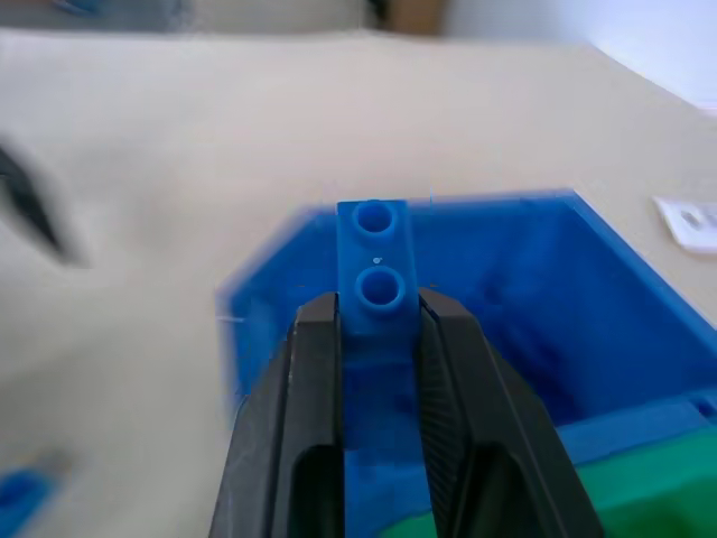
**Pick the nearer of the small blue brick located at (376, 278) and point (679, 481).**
The small blue brick located at (376, 278)

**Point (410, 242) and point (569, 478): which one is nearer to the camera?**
Point (569, 478)

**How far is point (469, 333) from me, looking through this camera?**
~2.9 inches

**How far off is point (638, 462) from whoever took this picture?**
~4.9 inches

